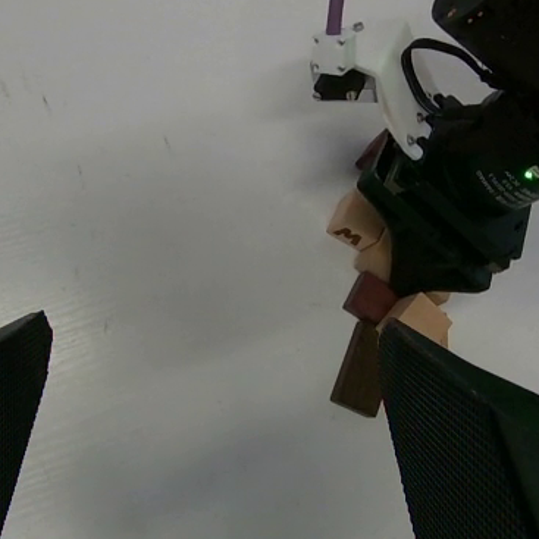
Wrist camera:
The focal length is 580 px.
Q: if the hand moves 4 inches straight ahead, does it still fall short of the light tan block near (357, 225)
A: yep
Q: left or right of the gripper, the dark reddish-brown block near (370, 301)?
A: right
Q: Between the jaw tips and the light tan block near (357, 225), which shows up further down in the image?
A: the jaw tips
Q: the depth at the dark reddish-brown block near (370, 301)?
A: 15.7 inches
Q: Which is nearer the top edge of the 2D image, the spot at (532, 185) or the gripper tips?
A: the spot at (532, 185)
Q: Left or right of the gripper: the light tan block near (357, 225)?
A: right
